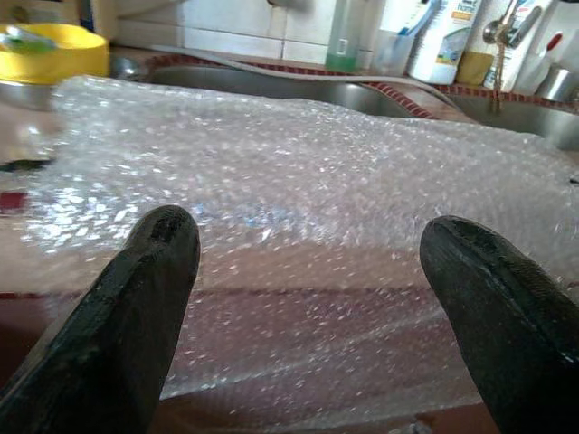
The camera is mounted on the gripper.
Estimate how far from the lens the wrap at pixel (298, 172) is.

26.4 cm

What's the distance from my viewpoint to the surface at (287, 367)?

34.9 cm

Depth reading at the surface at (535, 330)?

6.1 cm

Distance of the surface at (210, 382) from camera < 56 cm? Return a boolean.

True

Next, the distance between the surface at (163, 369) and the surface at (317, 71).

70.3 cm

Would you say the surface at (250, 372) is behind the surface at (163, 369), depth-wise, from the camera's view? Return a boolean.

True

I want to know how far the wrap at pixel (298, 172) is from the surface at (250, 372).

20.1 cm

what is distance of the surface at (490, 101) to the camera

78.9 cm

